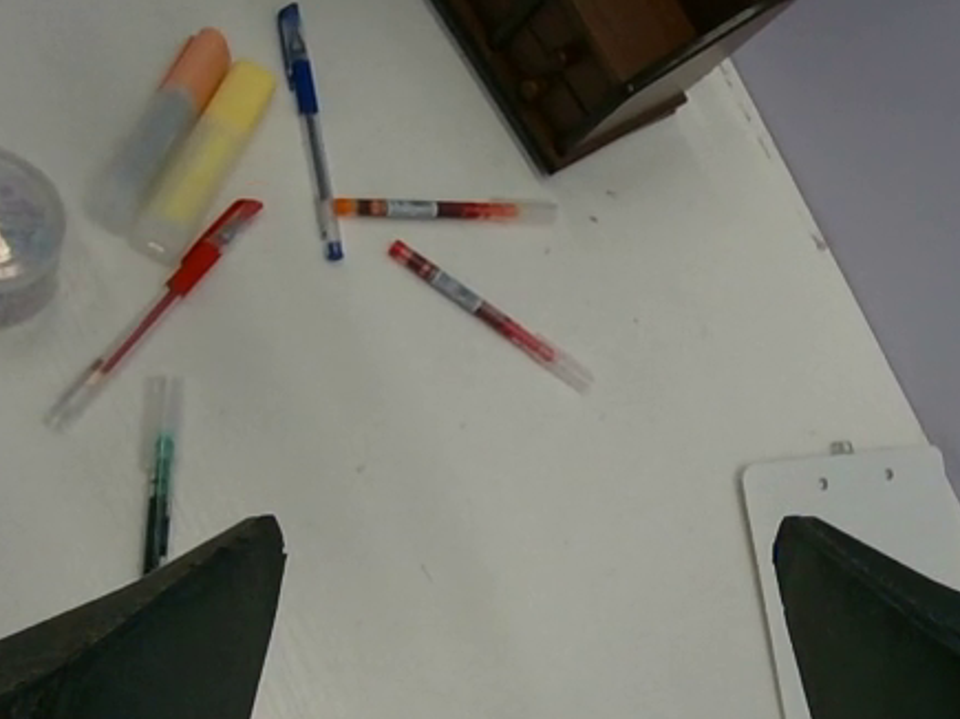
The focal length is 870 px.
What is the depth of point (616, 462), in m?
0.522
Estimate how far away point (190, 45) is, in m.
0.429
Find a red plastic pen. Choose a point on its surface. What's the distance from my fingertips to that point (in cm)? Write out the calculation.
Where the fingertips would meet: at (526, 539), depth ≈ 14.9 cm
Red plastic pen: at (230, 226), depth ≈ 42.7 cm
Forward = object depth − fingertip depth = 42.7 − 14.9 = 27.8 cm
Right of the fingertips ≈ -15.0 cm
Down from the fingertips ≈ -11.1 cm
Straight-line distance = √(forward² + right² + down²) = √(27.8² + (-15.0)² + (-11.1)²) = 33.5 cm
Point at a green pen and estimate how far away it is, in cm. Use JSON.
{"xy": [162, 391], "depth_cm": 39.7}
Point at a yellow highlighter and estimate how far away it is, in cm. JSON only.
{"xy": [201, 166], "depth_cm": 42.0}
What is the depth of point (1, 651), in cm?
8.9
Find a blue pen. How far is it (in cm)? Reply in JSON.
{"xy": [290, 20], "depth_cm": 47.2}
